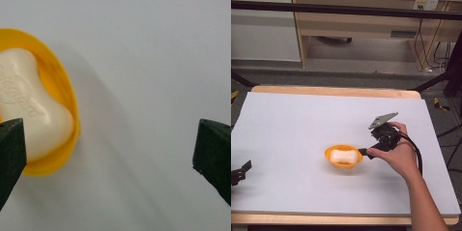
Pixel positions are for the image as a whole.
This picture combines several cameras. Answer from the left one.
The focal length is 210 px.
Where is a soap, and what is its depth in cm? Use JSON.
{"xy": [22, 101], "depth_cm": 14.6}
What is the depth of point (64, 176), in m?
0.179
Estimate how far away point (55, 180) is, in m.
0.178
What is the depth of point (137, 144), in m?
0.190
